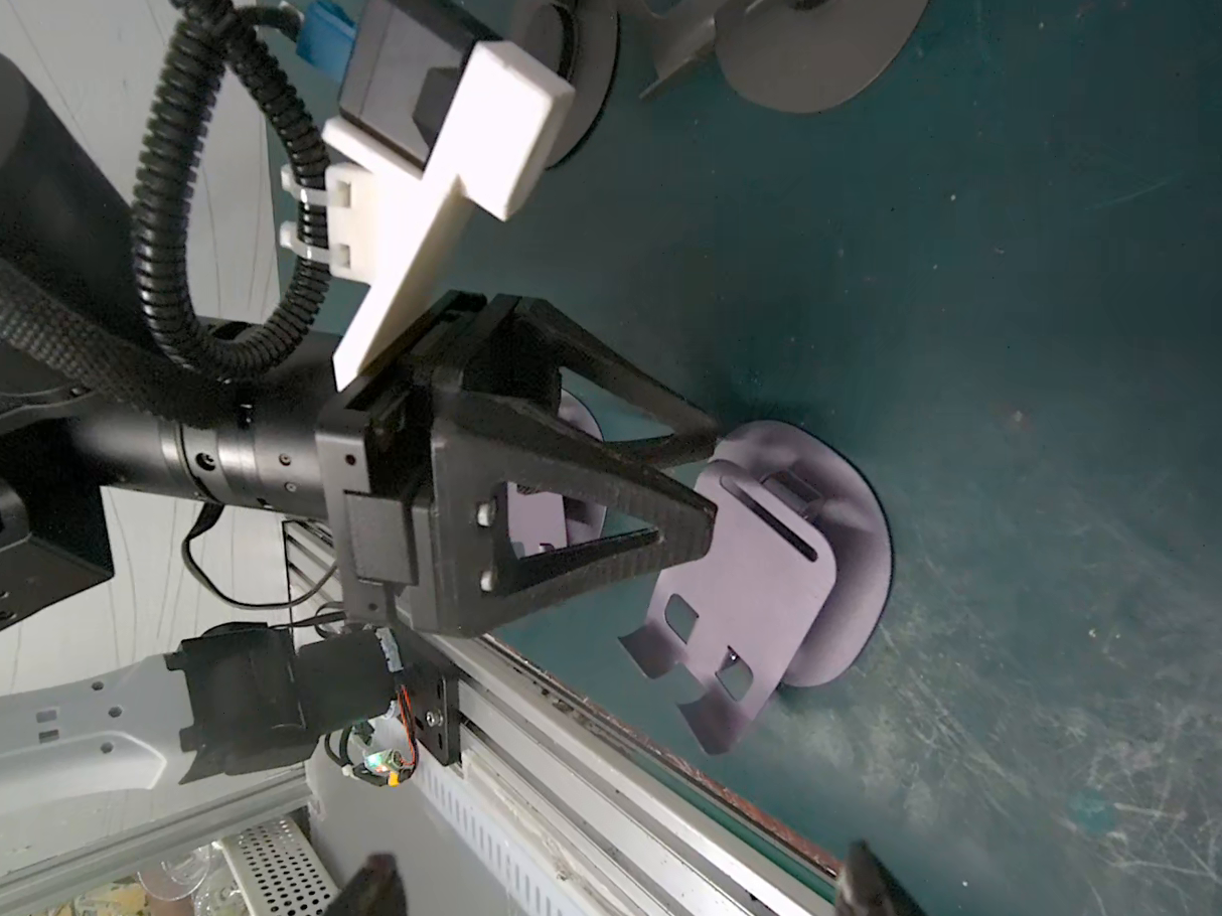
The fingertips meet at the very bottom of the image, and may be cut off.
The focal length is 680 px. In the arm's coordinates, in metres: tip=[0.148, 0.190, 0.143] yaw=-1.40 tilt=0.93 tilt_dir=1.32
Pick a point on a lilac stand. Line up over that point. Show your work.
Lilac stand: pixel (763, 615)
Spot straight below the gripper: (1036, 666)
Error right in the image ≈ -0.076 m
Error up in the image ≈ 0.000 m
Image right, in the arm's axes = (cos(yaw), sin(yaw)) = (cos(-1.40), sin(-1.40)) = (0.170, -0.985)
Image up, in the arm's axes = (-sin(yaw), cos(yaw)) = (0.985, 0.170)
Move = error right × image right + error up × image up = -0.076 × (0.170, -0.985) + 0.000 × (0.985, 0.170) = (-0.013, 0.075) m
New position = tip + move = (0.148, 0.190) + (-0.013, 0.075) = (0.135, 0.265) m
Length of the move = √((-0.013)² + 0.075²) = 0.076 m
Already lined up (within 0.02 m)? 0.076 ≥ 0.02, so no
